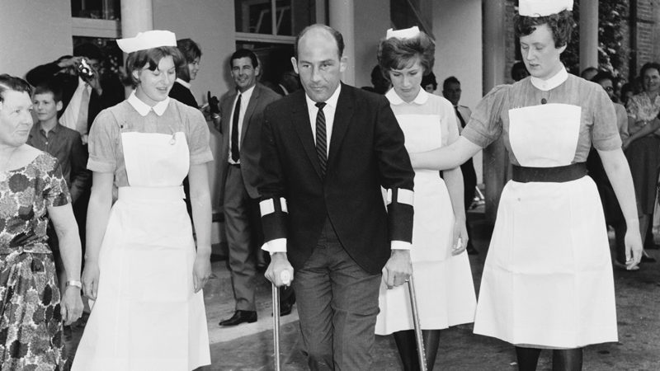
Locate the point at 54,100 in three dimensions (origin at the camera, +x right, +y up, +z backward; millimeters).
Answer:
(-1845, 571, -6309)

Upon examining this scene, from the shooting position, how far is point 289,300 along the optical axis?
734cm

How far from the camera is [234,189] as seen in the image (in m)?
7.15

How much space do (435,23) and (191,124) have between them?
35.2 ft

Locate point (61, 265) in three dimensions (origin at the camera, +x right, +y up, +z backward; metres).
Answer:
(-1.90, -0.56, -6.66)

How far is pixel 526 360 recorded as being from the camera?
455 cm

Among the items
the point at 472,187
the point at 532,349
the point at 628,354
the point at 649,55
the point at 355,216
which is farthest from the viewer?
the point at 649,55

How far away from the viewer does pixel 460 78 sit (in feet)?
48.7

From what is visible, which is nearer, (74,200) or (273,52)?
(74,200)

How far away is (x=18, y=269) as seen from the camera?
4059mm

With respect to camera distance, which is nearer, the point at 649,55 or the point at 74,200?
the point at 74,200

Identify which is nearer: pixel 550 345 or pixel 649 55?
pixel 550 345

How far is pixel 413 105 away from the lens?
5086 millimetres

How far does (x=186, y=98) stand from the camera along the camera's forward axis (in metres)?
6.59

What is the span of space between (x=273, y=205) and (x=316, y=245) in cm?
24

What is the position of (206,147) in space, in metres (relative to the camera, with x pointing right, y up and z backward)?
(-0.60, 0.18, -4.55)

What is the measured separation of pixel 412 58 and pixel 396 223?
1.39 meters

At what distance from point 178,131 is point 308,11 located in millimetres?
6969

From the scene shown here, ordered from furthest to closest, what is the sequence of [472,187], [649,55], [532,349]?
1. [649,55]
2. [472,187]
3. [532,349]

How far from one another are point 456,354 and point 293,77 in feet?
13.5

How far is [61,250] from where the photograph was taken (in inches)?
168

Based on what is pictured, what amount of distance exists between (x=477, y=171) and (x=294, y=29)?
214 inches

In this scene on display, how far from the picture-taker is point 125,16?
21.9 ft
